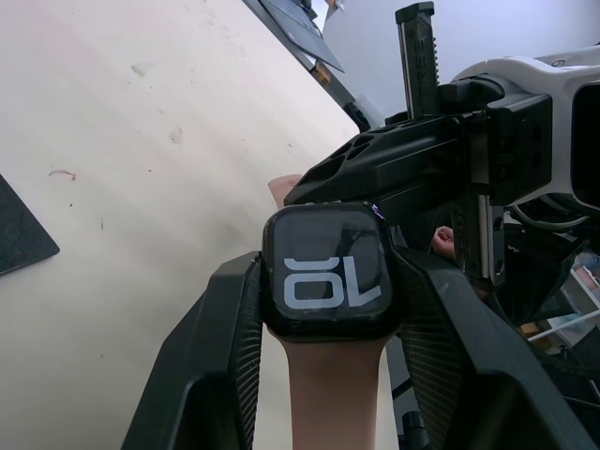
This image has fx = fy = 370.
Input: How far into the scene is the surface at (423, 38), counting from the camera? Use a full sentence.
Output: The camera sees the surface at (423, 38) at a depth of 0.137 m.
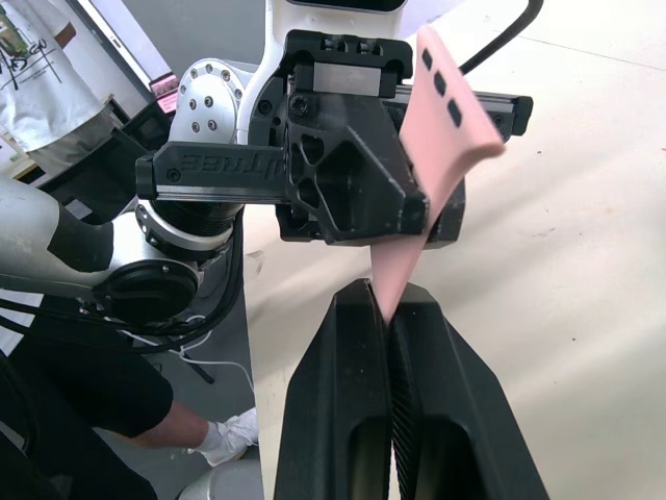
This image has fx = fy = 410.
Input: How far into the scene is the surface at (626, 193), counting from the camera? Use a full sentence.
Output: The camera sees the surface at (626, 193) at a depth of 0.258 m.
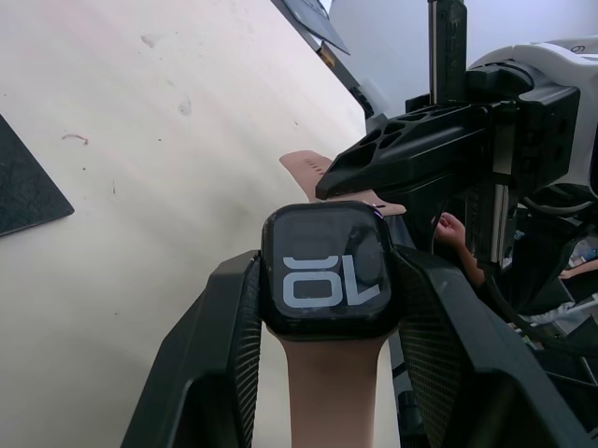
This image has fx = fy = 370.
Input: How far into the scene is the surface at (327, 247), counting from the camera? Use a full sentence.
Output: The camera sees the surface at (327, 247) at a depth of 0.093 m.
